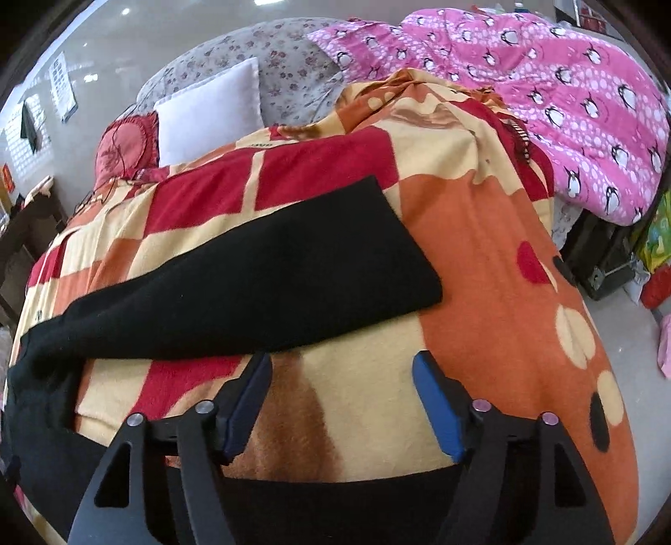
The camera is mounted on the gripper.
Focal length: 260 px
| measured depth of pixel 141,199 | 21.0 cm |
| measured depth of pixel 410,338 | 13.1 cm |
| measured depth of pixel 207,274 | 14.1 cm |
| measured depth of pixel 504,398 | 9.5 cm |
